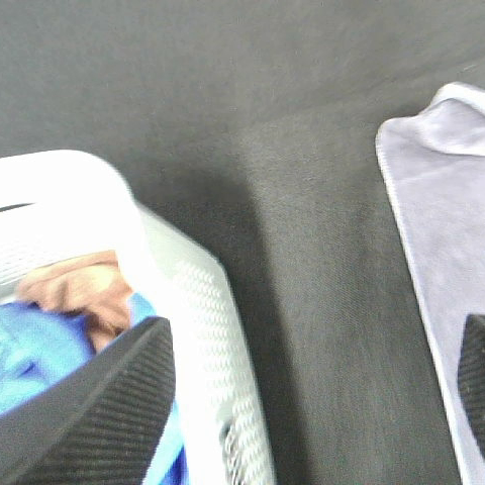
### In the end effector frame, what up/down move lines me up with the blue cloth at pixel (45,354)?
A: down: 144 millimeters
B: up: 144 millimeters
A

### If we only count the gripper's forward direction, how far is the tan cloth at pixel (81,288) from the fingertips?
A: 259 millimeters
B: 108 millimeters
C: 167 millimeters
A

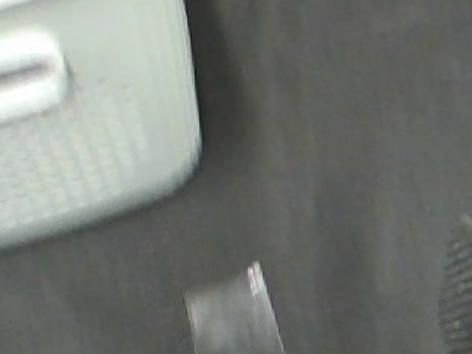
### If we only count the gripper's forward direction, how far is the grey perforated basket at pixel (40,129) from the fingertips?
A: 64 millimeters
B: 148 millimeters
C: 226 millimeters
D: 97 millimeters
C

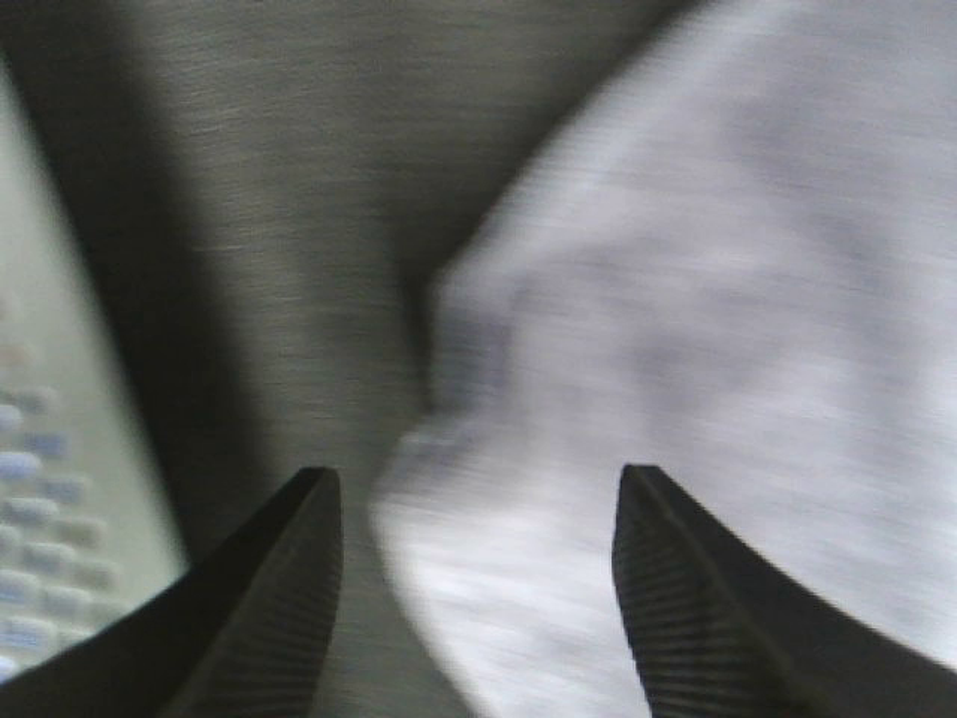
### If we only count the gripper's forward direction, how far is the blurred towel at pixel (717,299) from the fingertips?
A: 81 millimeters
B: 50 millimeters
B

